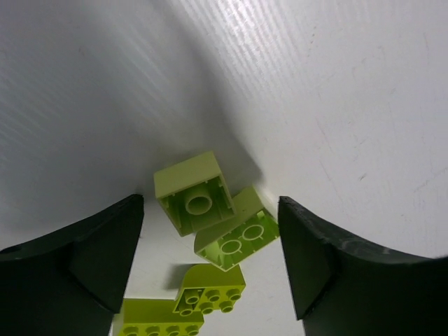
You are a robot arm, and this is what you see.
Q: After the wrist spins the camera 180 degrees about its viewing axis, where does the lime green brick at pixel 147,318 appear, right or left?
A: Right.
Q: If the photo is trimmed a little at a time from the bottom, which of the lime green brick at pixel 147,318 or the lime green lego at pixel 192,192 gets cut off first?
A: The lime green brick.
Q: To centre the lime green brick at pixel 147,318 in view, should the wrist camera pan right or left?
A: Left.
